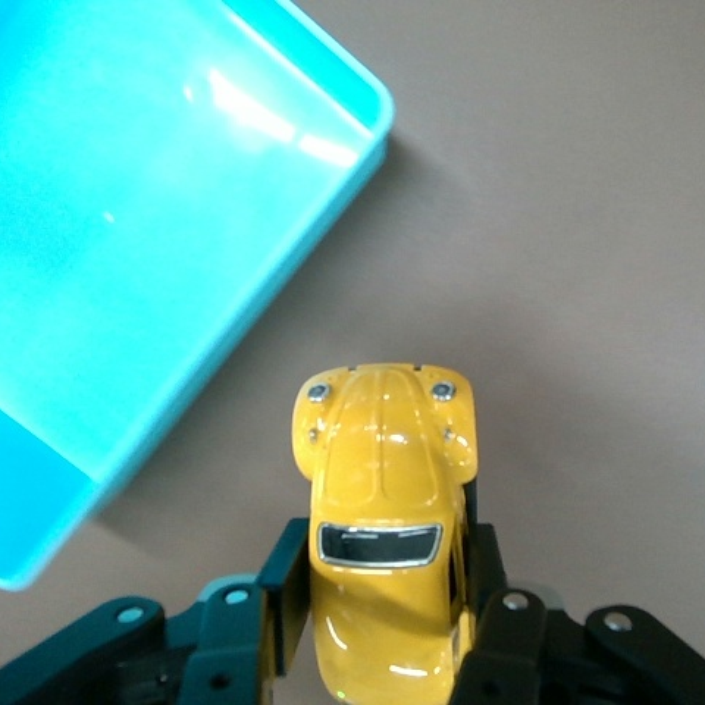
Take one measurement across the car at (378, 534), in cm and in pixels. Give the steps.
Actual size ~ 4.0 cm
Opposite edges: (309, 534), (469, 534)
Size in pixels = 469 - 309 = 160 px
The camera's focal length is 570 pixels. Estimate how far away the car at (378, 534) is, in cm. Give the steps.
Distance = focal length * actual size / size in pixels = 570 * 4.0 / 160 = 14.2 cm
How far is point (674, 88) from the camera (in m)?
0.34
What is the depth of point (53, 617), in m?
0.41
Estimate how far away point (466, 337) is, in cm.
37.3
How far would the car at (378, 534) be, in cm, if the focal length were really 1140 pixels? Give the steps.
Distance = focal length * actual size / size in pixels = 1140 * 4.0 / 160 = 28.5 cm
